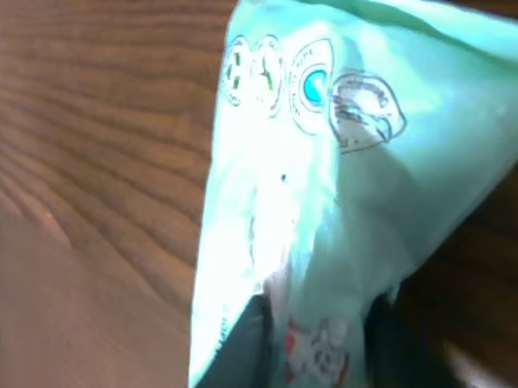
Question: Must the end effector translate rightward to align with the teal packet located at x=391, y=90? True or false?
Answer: true

